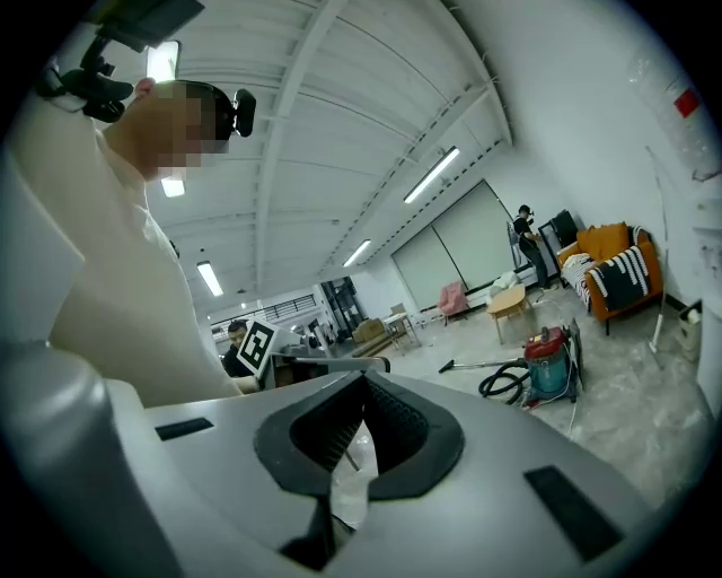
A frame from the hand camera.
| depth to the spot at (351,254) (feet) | 13.7 |
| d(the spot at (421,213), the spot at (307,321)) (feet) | 15.1 |
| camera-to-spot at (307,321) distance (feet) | 16.9 |
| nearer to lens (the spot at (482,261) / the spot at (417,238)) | spot at (482,261) |
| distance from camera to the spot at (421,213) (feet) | 14.1 |
